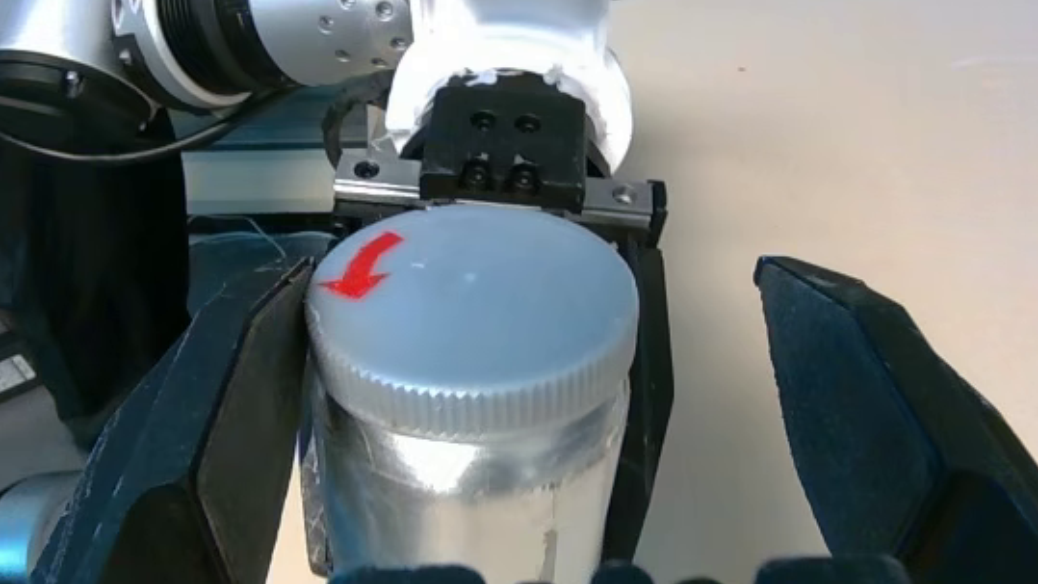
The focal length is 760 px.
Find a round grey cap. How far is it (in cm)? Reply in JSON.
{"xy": [465, 318], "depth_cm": 10.9}
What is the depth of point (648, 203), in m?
0.181
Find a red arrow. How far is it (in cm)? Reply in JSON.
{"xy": [359, 278], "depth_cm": 11.8}
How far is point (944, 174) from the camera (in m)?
0.396
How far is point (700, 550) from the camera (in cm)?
26.1
